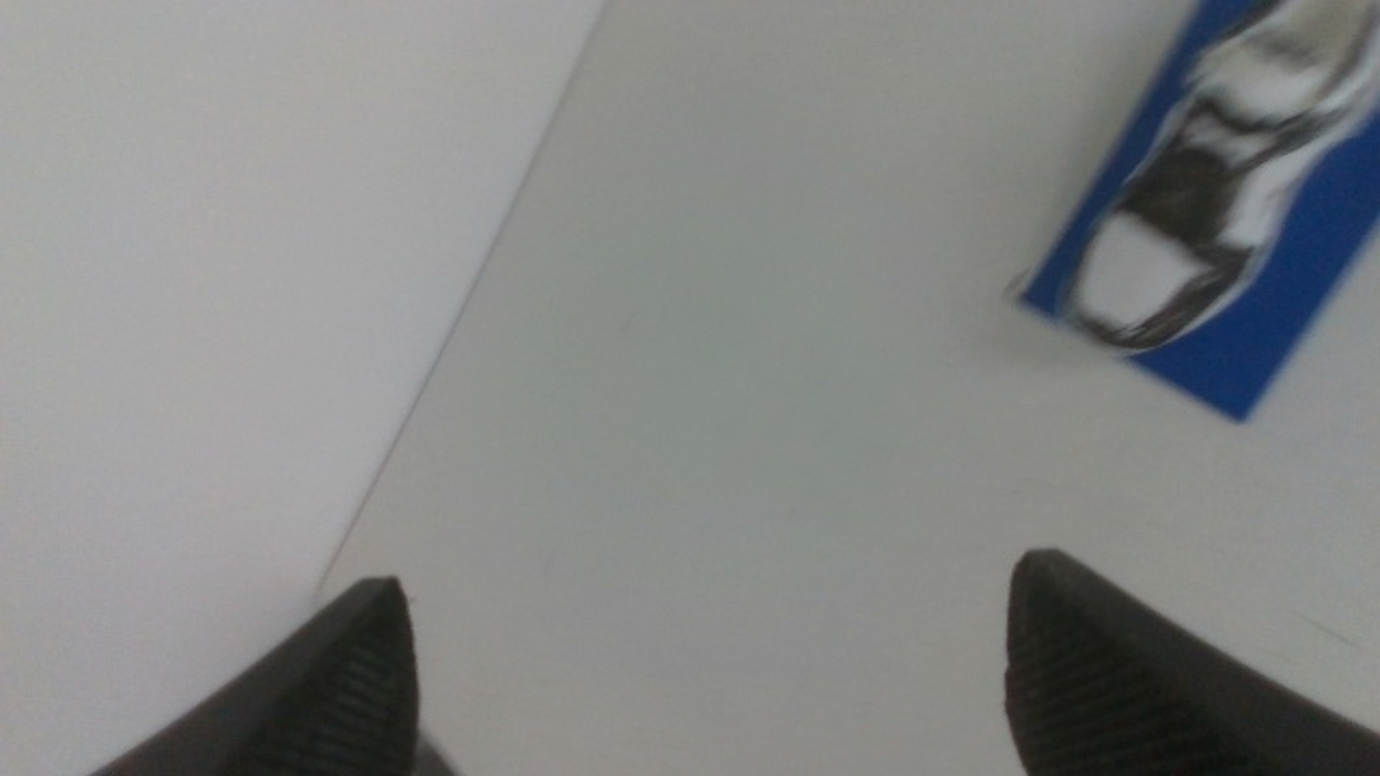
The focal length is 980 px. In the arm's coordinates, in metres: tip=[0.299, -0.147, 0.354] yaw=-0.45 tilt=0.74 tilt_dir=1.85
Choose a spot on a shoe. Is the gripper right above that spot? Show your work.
Shoe: pixel (1277, 100)
Where the gripper would land: (1136, 564)
Gap right in the image ≈ 0.066 m
Gap up in the image ≈ 0.148 m
Image right, in the arm's axes = (cos(yaw), sin(yaw)) = (cos(-0.45), sin(-0.45)) = (0.900, -0.435)
Image up, in the arm's axes = (-sin(yaw), cos(yaw)) = (0.435, 0.900)
Move = gap right × image right + gap up × image up = 0.066 × (0.900, -0.435) + 0.148 × (0.435, 0.900) = (0.124, 0.104) m
Goal = tip + move = (0.299, -0.147) + (0.124, 0.104) = (0.423, -0.043) m
Distance to move = √(0.124² + 0.104²) = 0.162 m
Lined up (within 0.02 m)? 0.162 ≥ 0.02, so no
